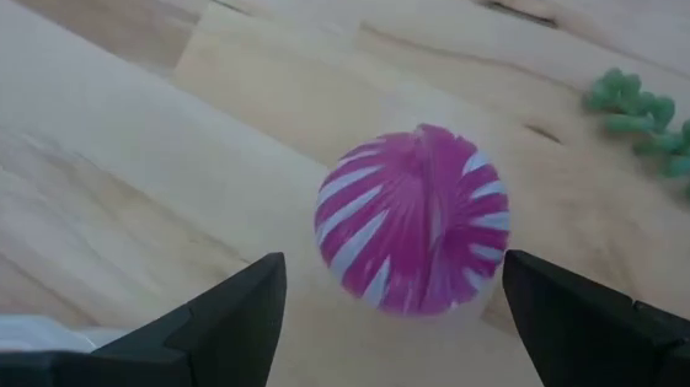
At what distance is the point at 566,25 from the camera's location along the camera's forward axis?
13.5 cm

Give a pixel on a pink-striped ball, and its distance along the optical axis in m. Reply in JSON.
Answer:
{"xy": [412, 220], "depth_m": 0.100}

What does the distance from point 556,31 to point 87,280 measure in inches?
7.94

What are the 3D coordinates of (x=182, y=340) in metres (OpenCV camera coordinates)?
(-0.025, 0.023, 0.061)

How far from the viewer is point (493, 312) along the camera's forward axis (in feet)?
0.43

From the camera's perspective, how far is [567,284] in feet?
0.26

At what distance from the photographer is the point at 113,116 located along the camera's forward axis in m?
0.17

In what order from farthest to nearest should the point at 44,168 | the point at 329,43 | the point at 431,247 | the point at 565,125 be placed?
the point at 44,168
the point at 329,43
the point at 565,125
the point at 431,247

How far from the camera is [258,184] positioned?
15.3 cm

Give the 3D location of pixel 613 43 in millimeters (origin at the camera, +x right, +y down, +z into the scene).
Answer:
(90, -51, 131)

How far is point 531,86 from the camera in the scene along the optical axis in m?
0.14

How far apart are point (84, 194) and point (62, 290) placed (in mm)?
40

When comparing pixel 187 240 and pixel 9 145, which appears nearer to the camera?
pixel 187 240

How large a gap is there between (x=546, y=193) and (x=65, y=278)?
18.9 cm

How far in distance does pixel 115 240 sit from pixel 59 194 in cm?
3.4

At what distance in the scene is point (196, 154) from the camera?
0.524ft

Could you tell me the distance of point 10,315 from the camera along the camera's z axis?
0.17 meters
